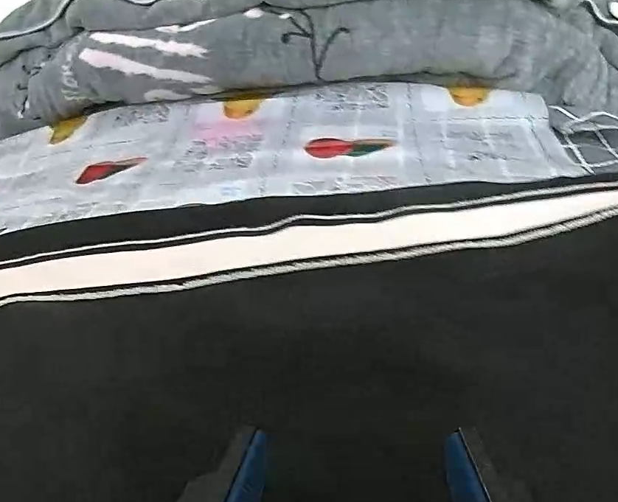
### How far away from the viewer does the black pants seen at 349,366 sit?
Approximately 17.3 cm.

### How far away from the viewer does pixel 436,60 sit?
Approximately 43.2 cm.

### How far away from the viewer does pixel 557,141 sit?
Approximately 38.6 cm.

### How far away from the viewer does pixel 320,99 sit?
Approximately 47.5 cm.

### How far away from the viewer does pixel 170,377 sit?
Approximately 18.1 cm.

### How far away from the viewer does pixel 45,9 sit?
Approximately 52.9 cm.

